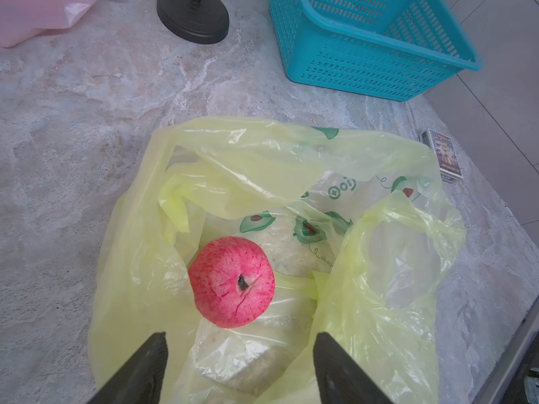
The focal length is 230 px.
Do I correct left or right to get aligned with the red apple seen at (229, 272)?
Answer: Left
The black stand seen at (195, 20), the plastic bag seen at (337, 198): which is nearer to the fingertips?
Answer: The plastic bag
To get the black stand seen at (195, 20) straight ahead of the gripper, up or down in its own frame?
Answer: Up
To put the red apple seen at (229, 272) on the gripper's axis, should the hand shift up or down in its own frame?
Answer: Down
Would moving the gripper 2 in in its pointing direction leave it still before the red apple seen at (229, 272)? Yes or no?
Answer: Yes
